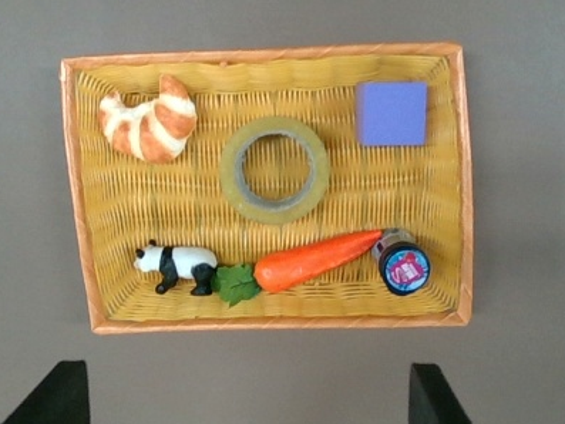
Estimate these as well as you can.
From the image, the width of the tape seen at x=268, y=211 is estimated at 111 millimetres.
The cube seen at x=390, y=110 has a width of 67 millimetres.
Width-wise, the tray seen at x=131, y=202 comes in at 280 millimetres.
